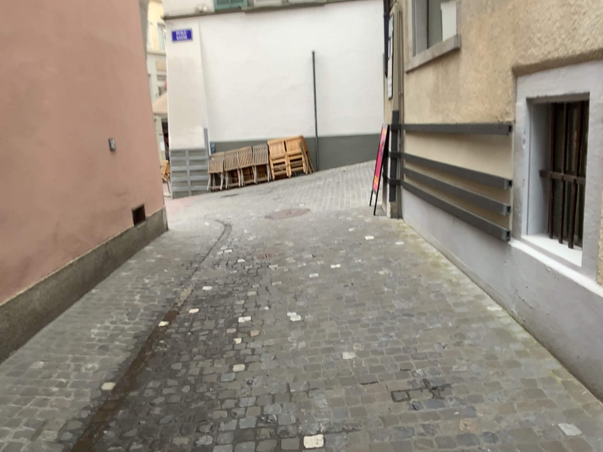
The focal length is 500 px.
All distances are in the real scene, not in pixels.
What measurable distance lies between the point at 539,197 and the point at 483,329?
3.11ft

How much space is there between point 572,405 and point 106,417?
2.46m

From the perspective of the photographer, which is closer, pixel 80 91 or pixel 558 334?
pixel 558 334

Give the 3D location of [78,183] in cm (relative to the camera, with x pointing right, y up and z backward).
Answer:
(-200, 39, -455)

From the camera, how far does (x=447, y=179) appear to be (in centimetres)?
454

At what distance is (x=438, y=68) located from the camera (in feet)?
15.7

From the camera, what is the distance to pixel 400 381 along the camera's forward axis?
9.48 feet

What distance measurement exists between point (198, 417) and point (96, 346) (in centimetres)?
144

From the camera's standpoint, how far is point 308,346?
135 inches

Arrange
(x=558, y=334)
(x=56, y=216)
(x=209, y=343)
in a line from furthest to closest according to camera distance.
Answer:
(x=56, y=216)
(x=209, y=343)
(x=558, y=334)

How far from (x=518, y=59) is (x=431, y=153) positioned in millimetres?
1921

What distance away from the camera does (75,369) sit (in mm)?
3352

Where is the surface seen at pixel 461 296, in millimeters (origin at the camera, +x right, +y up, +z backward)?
(1325, -565, -3998)

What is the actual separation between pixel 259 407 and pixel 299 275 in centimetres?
214

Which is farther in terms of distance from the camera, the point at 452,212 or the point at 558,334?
the point at 452,212

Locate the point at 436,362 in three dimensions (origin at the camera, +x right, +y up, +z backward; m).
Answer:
(0.86, -0.84, -3.07)

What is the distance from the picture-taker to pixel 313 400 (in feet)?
9.09

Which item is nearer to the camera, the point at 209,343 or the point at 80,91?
the point at 209,343

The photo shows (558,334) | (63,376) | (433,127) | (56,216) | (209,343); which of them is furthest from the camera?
(433,127)

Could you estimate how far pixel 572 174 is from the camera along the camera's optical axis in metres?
3.12

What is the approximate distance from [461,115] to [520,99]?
109 centimetres

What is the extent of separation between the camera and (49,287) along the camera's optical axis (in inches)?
157

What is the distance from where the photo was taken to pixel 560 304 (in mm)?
2729
